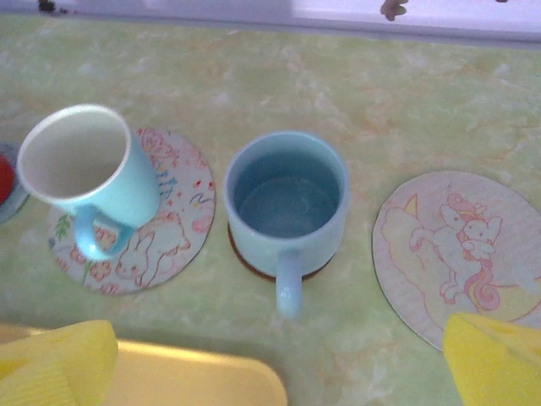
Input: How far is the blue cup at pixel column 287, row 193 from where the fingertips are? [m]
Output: ~0.232 m
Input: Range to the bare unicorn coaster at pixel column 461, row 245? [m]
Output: ~0.311 m
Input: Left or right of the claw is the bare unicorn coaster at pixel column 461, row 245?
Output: right
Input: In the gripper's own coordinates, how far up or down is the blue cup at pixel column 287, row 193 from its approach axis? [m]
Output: 0.053 m down
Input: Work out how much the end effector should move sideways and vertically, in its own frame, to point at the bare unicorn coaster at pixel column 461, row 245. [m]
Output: 0.177 m to the right, 0.095 m down
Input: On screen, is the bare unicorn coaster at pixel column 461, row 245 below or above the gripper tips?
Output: above
